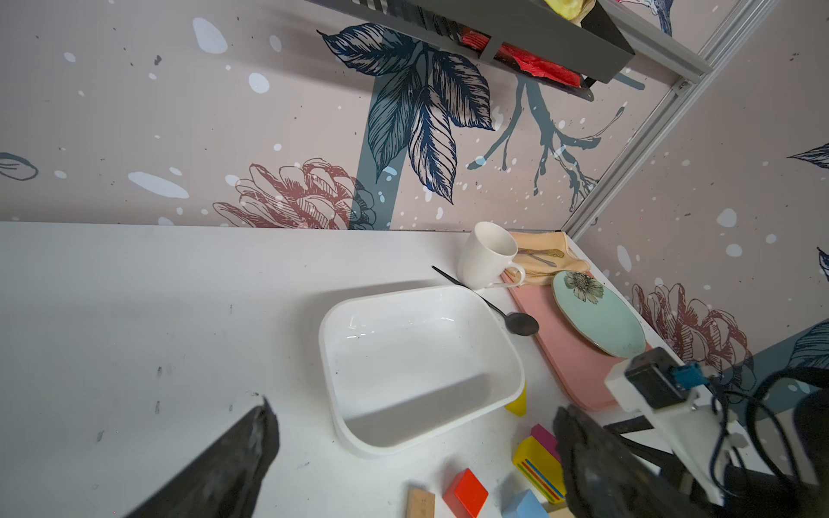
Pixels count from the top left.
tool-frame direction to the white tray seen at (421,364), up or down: down
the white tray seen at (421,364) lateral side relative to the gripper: right
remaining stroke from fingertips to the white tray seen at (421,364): 23.3 centimeters
